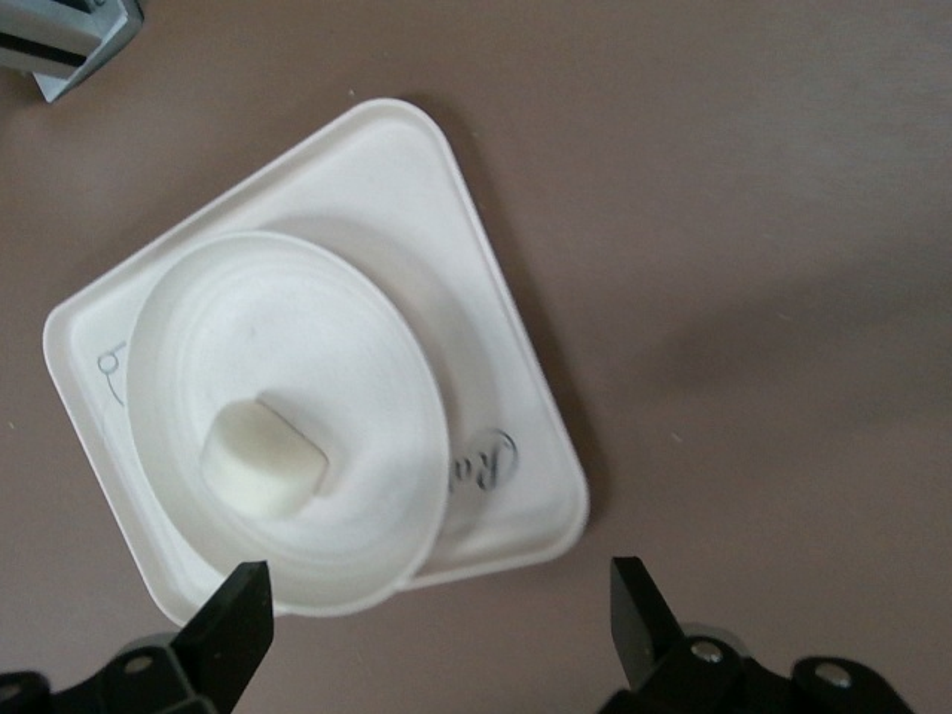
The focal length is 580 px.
Quick one: is the bun under 6 in wide?
A: No B: Yes
B
Measure the straight-line distance from the plate near x=192, y=327 to the tray near x=372, y=165.
A: 9.8 in B: 5.8 in
B
Could you estimate how far the plate is from the camera?
A: 4.5 in B: 12.9 in C: 7.6 in
B
